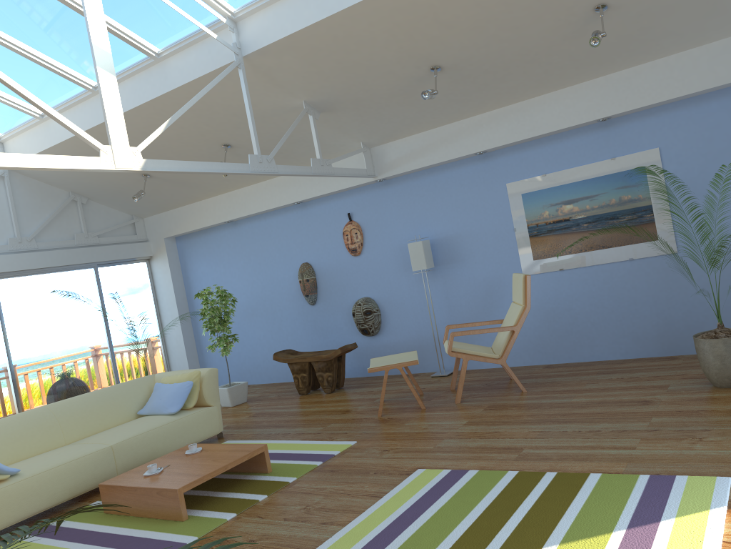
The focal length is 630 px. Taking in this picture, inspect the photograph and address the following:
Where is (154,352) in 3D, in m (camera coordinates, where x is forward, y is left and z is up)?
(9.01, 3.00, -1.10)

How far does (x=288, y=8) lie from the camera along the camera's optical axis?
16.7ft

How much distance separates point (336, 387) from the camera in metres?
7.07

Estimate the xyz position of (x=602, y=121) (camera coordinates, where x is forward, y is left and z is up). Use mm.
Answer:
(5786, -2163, 1393)

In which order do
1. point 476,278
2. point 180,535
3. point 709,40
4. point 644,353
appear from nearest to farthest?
1. point 180,535
2. point 709,40
3. point 644,353
4. point 476,278

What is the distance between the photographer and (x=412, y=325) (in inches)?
280

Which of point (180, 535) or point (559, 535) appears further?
point (180, 535)

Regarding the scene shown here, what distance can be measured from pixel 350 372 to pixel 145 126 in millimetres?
3606

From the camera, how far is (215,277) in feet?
28.6

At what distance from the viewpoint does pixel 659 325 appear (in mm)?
5719

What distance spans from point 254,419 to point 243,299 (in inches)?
97.2

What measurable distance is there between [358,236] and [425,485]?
4066 mm

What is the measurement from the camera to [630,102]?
5453mm

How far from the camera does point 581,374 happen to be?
562cm

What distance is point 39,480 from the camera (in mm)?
4307

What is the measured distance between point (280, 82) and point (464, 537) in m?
4.29

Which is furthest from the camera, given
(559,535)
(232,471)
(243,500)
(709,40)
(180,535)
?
(709,40)

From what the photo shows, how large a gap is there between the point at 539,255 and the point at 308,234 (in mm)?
2868

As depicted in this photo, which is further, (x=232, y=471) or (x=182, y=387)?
(x=182, y=387)

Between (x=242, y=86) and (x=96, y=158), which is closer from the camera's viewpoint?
(x=96, y=158)

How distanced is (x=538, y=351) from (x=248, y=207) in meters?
3.94

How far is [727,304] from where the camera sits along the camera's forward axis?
17.7 ft

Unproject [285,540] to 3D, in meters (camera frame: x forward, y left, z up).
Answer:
(3.25, 0.41, -1.37)
